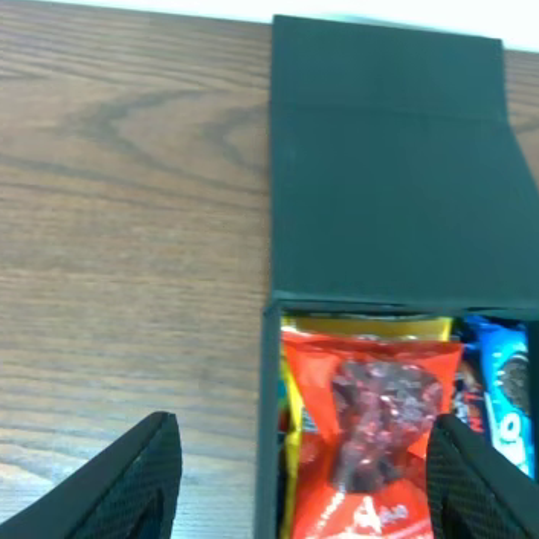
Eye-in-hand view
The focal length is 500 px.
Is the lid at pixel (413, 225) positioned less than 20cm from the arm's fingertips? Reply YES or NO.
NO.
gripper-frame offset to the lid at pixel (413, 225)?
7.4cm right, then 4.8cm down, then 23.5cm forward.
